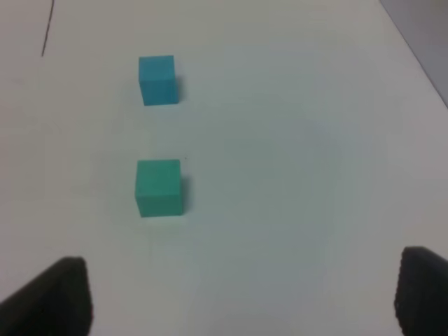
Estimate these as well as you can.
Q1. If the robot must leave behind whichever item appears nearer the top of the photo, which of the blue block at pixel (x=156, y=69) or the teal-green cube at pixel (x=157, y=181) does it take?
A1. the teal-green cube

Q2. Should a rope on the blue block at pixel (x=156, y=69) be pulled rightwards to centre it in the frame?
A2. yes

